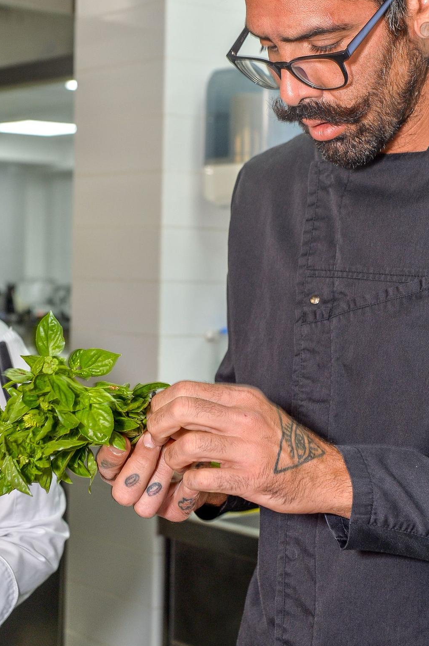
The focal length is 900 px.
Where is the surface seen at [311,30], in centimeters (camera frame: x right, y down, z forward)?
(10, -31, 97)

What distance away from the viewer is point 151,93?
2.18m

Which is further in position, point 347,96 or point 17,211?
point 17,211

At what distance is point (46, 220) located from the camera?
10.6 feet

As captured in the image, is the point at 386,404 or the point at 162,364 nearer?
the point at 386,404

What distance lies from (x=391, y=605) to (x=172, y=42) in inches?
60.5

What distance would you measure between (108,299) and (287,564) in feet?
4.36

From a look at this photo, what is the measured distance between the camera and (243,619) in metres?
1.19

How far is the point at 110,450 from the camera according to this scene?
0.99 m

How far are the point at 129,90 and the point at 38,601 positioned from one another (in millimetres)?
1354

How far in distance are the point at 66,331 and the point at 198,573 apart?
1.20m

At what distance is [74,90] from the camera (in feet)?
8.87

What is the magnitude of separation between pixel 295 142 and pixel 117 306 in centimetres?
111

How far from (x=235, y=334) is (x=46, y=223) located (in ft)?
6.92

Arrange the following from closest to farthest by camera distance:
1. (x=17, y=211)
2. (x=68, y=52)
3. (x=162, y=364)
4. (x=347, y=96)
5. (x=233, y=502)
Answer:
(x=347, y=96), (x=233, y=502), (x=162, y=364), (x=68, y=52), (x=17, y=211)

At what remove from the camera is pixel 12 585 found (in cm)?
123

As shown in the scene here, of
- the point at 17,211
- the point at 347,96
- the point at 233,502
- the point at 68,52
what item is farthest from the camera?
the point at 17,211

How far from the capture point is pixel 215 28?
222cm

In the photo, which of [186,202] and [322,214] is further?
[186,202]

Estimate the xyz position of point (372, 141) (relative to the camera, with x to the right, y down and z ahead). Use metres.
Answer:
(0.18, -0.21, 1.04)

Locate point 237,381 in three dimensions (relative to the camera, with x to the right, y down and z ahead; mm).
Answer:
(32, 81, 1239)

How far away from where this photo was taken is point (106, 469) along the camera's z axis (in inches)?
39.6

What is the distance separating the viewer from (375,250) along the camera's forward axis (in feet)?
3.56
